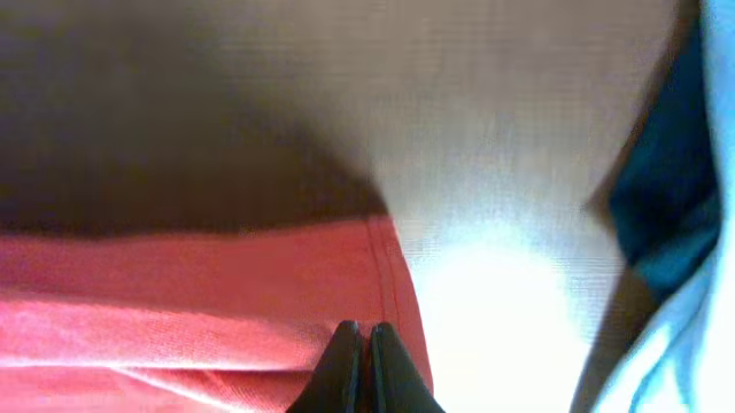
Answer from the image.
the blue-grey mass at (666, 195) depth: 8 inches
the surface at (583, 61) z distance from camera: 8 inches
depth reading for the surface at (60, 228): 9 inches
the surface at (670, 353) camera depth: 8 inches
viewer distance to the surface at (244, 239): 9 inches
